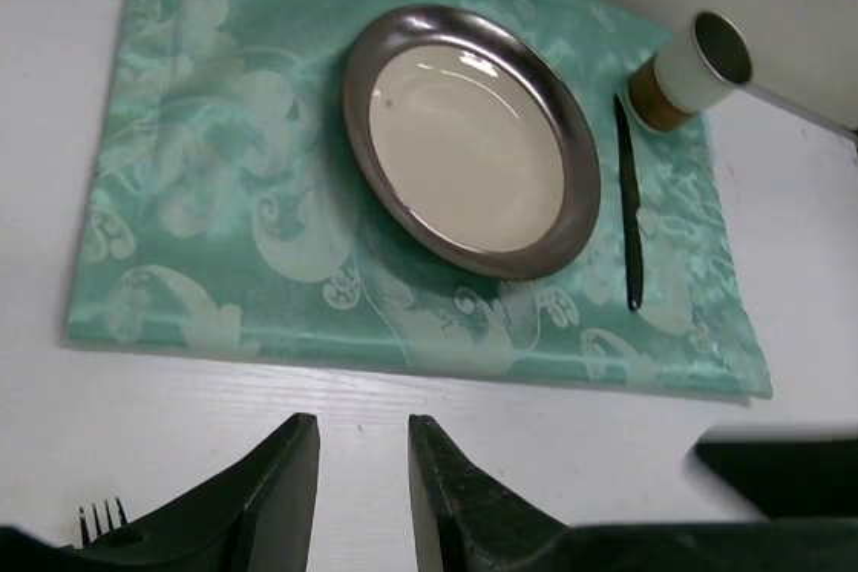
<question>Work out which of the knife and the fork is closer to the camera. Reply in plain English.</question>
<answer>Closer: the fork</answer>
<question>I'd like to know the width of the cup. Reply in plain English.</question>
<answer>Around 0.066 m, I'd say.</answer>
